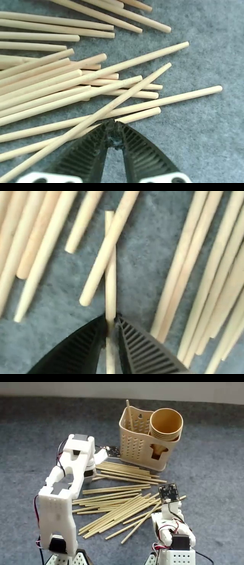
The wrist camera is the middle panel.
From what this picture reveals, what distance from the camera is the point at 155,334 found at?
130 millimetres

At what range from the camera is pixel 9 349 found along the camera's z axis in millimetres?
120

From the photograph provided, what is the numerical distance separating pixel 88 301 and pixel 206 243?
6.8cm

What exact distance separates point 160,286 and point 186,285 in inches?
0.61

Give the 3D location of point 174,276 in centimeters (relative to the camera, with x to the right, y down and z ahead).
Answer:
(2.8, -0.3, 11.2)

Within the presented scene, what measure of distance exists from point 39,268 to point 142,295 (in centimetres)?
5.6

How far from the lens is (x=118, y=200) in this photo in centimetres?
9.1

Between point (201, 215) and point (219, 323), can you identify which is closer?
point (201, 215)

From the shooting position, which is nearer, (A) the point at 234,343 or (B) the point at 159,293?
(B) the point at 159,293

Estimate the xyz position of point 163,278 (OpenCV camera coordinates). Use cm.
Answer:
(2.3, -0.2, 11.5)

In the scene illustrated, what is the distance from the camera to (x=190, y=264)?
0.110 metres

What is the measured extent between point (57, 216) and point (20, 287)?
4.1 centimetres

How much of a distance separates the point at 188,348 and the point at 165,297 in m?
0.049

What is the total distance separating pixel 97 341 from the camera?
10.3 centimetres

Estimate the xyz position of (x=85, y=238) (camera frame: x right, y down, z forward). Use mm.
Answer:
(-17, -21, 97)

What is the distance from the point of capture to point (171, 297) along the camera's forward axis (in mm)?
120

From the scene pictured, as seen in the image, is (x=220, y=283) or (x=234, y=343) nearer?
(x=220, y=283)

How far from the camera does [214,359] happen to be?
0.153m

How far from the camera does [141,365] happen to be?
0.087 meters

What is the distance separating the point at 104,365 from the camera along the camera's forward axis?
5.37 inches

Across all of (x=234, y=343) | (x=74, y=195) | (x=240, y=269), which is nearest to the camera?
(x=74, y=195)

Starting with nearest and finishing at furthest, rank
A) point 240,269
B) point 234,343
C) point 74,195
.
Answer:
1. point 74,195
2. point 240,269
3. point 234,343

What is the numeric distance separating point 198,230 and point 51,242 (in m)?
0.069
